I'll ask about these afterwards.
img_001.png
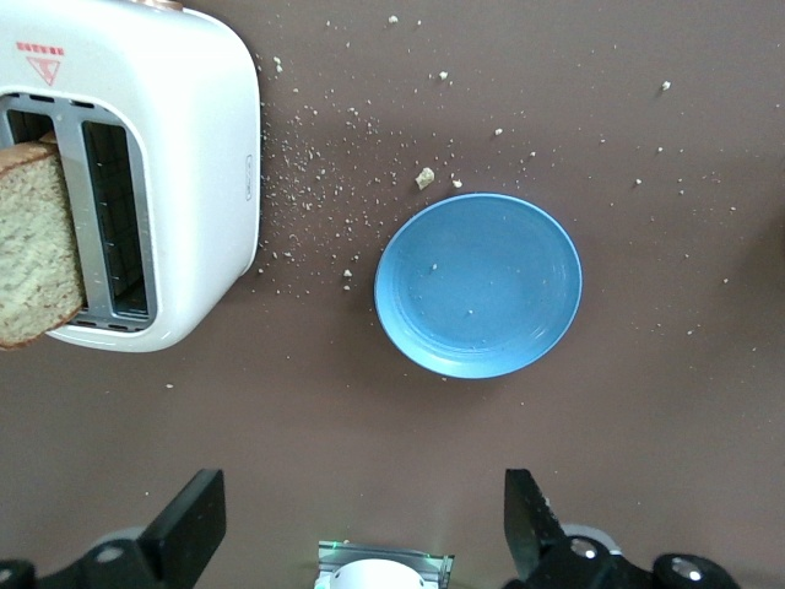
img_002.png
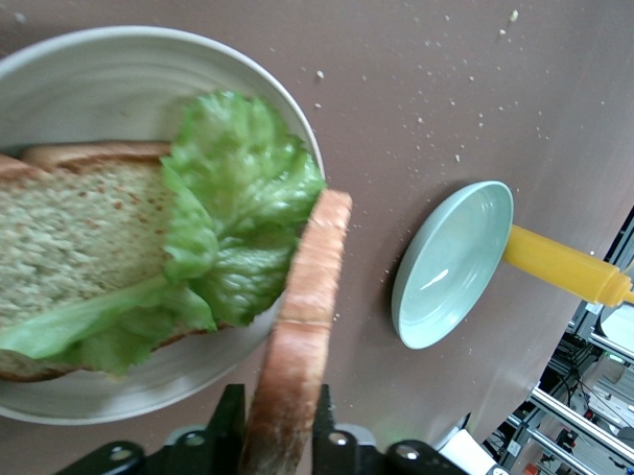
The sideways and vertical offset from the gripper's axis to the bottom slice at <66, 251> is 9 cm to the left and 6 cm up.
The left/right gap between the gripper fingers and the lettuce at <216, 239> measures 3 cm to the left.
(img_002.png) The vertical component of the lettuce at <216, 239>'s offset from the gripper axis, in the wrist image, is 7 cm up.
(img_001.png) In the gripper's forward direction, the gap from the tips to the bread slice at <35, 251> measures 12 cm.
